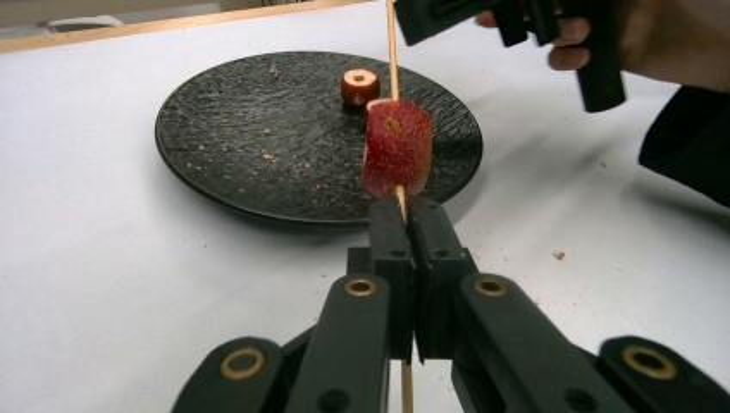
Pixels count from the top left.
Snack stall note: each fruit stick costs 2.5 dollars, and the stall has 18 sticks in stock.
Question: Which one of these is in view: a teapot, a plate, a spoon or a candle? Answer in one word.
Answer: Plate

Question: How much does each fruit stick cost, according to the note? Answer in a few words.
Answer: 2.5 dollars

Question: Let me know whether the spot at (446, 353) is farther from the camera than 4 cm. Answer yes or no.
Answer: Yes

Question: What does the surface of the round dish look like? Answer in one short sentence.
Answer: It has a rough, rippled texture, a bit like slate.

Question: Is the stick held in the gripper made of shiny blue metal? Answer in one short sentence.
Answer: No, the stick is a light tan colour and looks like wood.

Question: Can you tell how far the spot at (45, 107) is from the camera?
Answer: 26.3 cm

Question: Let me know how far beyond the spot at (86, 372) the spot at (412, 61) sits along the viewing direction.
Answer: 25.7 cm

Question: Which object lies further away from the lens, the red apple chunk at (396, 150) or the spot at (481, 179)?
Answer: The spot at (481, 179)

